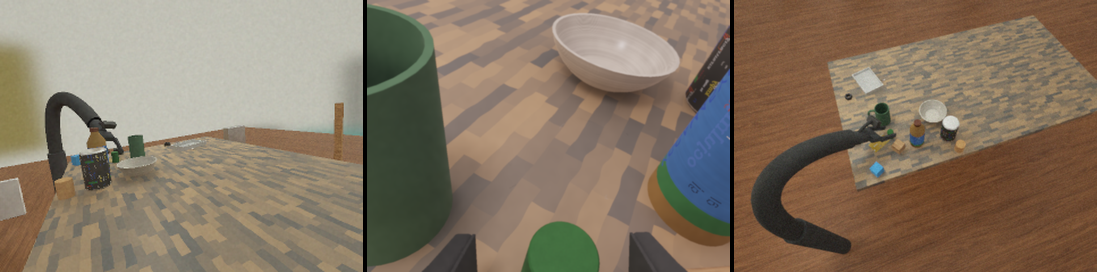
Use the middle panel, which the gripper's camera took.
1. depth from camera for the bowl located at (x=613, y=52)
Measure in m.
0.324 m
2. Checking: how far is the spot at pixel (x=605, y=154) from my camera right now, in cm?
21.2 cm
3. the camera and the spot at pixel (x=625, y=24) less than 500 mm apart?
yep
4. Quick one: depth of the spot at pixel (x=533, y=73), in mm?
277 mm
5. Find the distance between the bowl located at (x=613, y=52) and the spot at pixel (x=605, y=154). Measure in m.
0.165 m
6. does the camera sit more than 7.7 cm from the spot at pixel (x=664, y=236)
yep
